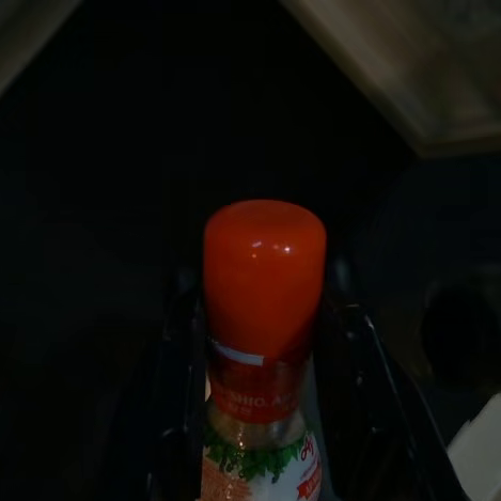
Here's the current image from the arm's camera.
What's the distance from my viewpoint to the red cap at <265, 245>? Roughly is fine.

8 centimetres.

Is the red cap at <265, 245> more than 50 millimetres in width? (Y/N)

N.

